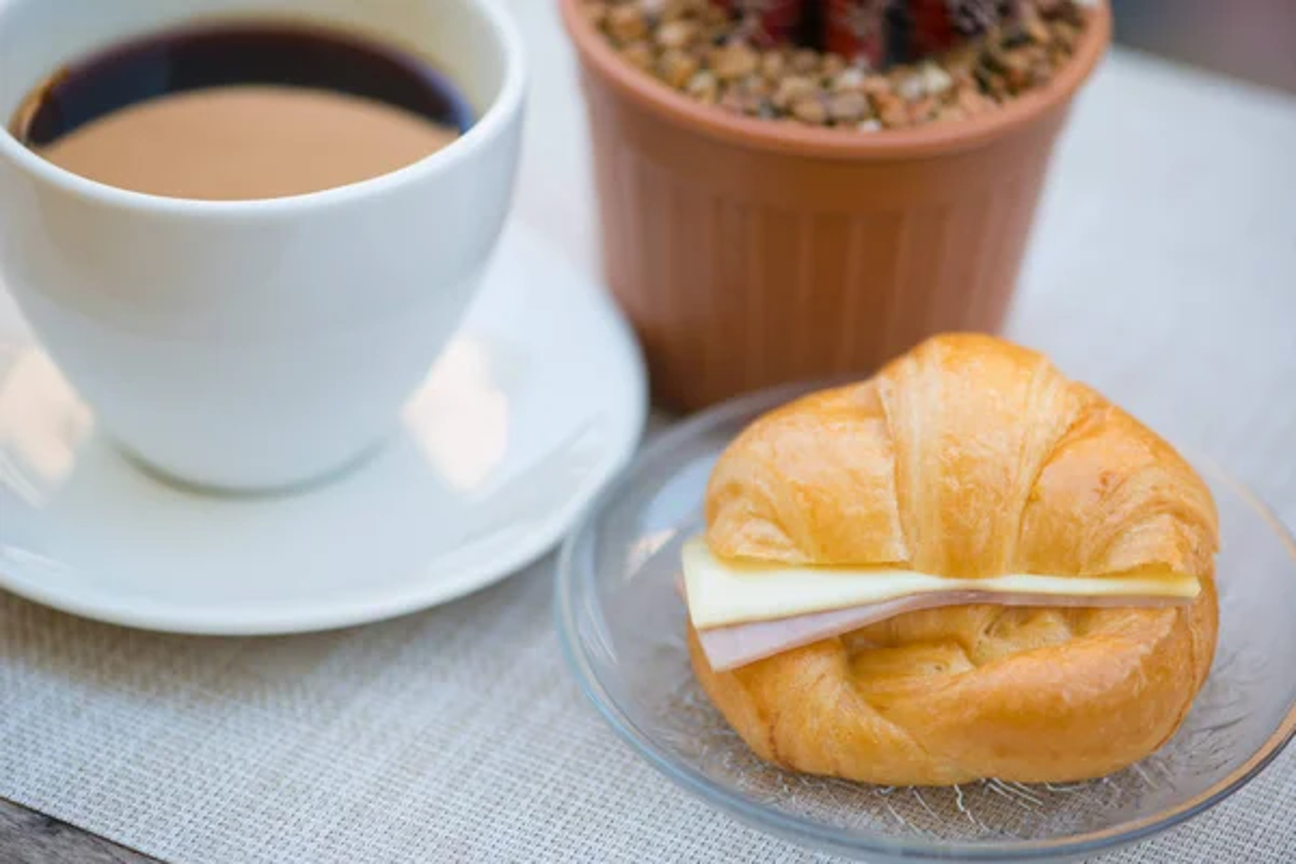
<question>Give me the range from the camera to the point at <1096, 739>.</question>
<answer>41.7 centimetres</answer>
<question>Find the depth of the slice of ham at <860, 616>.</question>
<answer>42.9 centimetres</answer>
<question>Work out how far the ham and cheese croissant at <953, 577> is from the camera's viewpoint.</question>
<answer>43.0 centimetres</answer>
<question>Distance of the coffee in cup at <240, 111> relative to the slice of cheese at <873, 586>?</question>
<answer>16.4 centimetres</answer>
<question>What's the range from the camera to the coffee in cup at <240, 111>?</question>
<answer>49.2 centimetres</answer>
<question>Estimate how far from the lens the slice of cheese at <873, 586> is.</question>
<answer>43.0 centimetres</answer>
